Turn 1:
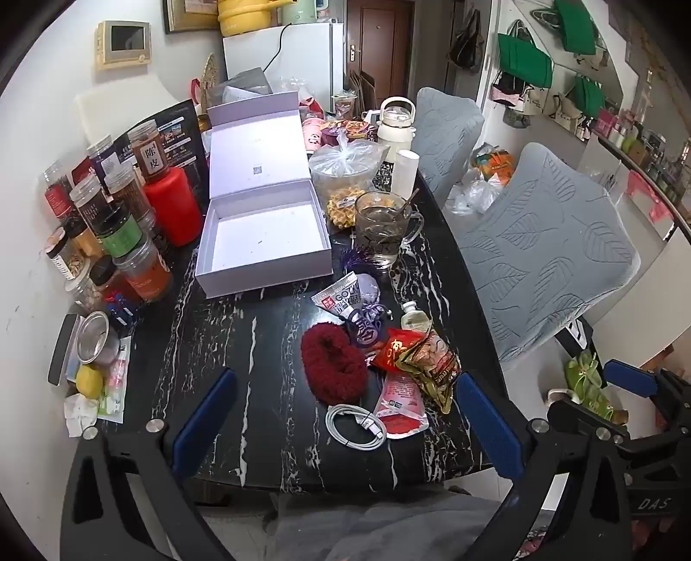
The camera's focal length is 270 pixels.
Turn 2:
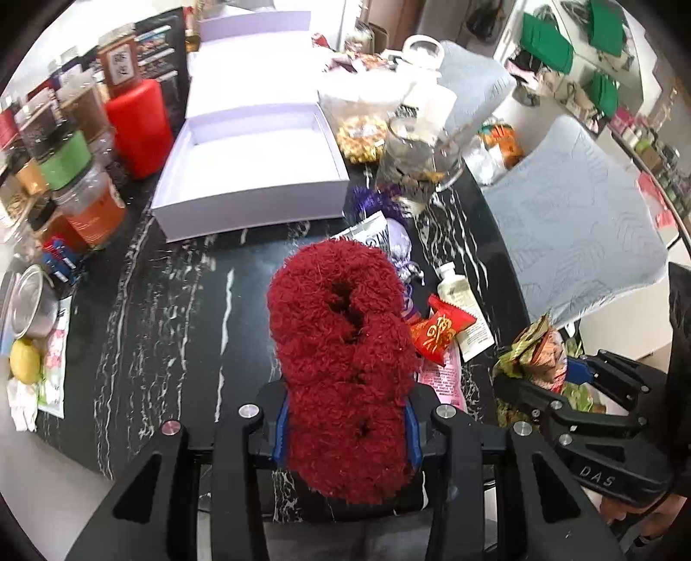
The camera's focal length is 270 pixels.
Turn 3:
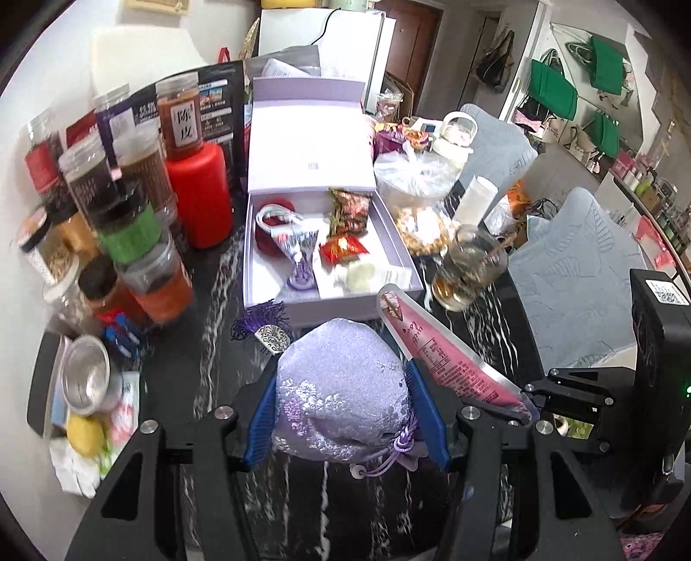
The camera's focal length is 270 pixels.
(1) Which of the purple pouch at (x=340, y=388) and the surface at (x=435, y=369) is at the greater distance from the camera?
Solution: surface at (x=435, y=369)
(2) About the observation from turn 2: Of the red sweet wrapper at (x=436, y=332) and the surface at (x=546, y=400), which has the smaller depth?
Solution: surface at (x=546, y=400)
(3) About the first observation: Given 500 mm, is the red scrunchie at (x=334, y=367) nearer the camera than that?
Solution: yes
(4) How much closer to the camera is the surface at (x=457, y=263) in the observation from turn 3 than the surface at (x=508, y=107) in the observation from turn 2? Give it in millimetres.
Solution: 1061
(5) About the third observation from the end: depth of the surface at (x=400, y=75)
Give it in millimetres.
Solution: 2853
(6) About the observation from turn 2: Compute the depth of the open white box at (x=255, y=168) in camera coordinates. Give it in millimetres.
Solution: 337
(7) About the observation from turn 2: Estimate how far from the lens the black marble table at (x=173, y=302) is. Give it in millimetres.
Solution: 237
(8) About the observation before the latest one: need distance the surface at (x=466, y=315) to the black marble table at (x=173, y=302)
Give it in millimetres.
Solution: 295
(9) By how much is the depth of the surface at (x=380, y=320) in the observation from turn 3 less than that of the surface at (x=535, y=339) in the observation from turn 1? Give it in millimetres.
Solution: 114
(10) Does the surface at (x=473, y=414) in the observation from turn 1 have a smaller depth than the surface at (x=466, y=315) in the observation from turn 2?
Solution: yes
